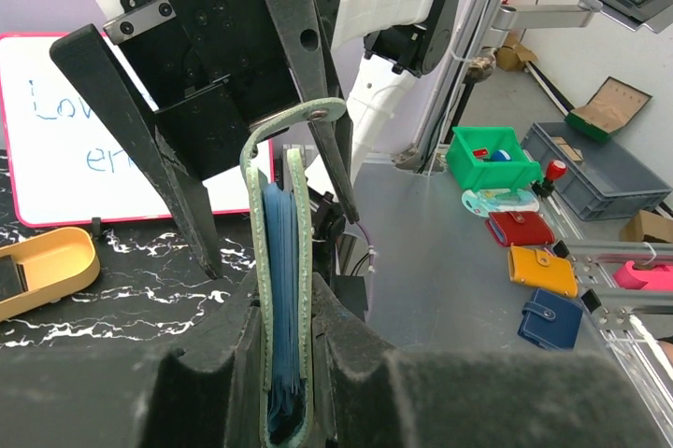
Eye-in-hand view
- Which is longer, physically speaking: the tan tray at (56,256) or the card holder at (540,270)?
(A) the card holder (B) the tan tray
- B
- From what you can see on screen, is the card holder at (540,270) up or down from the whiteboard at (78,182)?
(A) down (B) up
- A
- The whiteboard at (78,182) stays put; if you carried the card holder at (540,270) there, would you move it right or left across the image?
(A) left (B) right
- A
- To get the card holder at (540,270) over to the tan tray at (56,256), would it have to go right or left in the image?
(A) left (B) right
- A
- With the whiteboard at (78,182) as the fixed target, is the tan tray at (56,256) moved down or up in the image?
(A) up (B) down
- A
